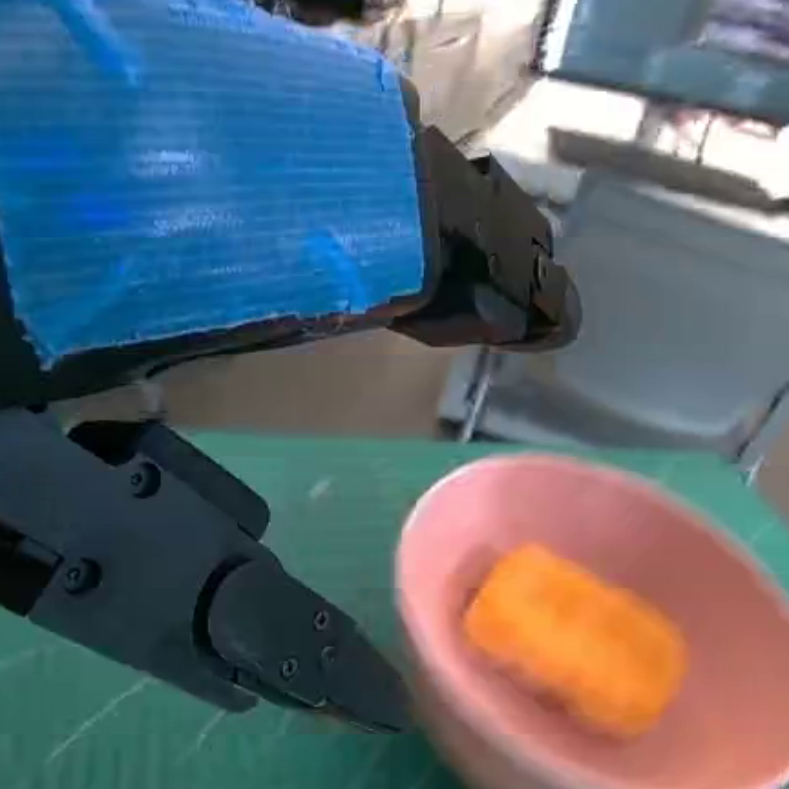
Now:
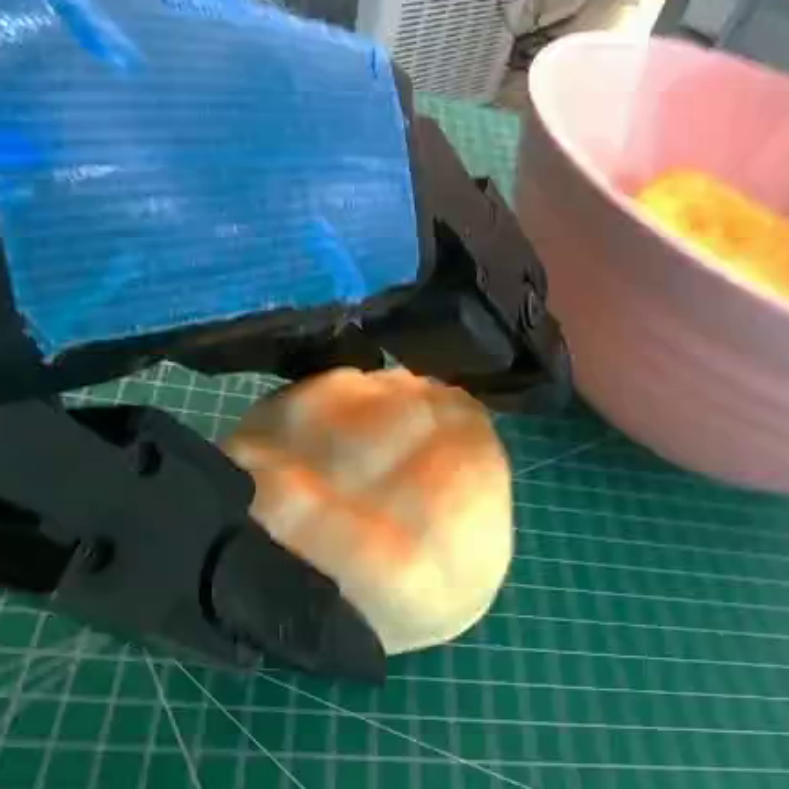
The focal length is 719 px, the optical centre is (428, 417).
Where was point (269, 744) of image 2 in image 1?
out of view
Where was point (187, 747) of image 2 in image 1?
out of view
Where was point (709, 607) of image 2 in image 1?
out of view
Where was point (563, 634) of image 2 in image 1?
out of view
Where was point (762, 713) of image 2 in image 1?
out of view
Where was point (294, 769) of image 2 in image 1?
out of view
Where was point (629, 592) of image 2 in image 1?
out of view
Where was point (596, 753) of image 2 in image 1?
out of view
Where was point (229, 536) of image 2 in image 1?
on the gripper
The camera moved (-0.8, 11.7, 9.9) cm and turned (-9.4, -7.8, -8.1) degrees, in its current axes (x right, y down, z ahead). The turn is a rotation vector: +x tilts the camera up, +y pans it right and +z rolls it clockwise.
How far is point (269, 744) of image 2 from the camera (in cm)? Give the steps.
Same point in image 1: out of view, so can't triangulate
Depth ≈ 15.6 cm
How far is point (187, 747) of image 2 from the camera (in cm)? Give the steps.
Same point in image 1: out of view, so can't triangulate
Depth ≈ 15.1 cm
